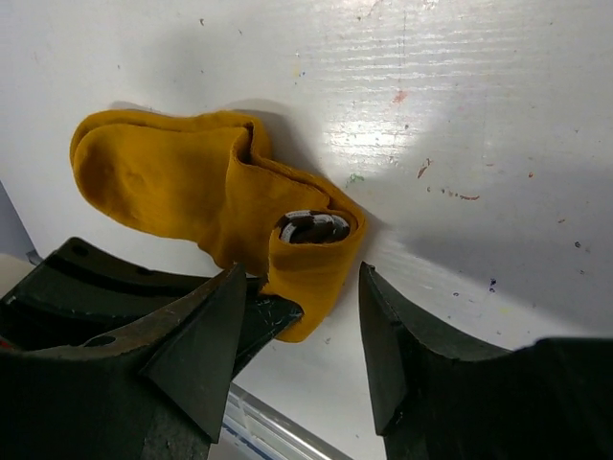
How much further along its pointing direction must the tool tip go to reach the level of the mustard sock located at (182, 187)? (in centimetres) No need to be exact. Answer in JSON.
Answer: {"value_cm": 8}
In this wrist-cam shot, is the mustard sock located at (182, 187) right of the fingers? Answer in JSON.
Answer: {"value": false}
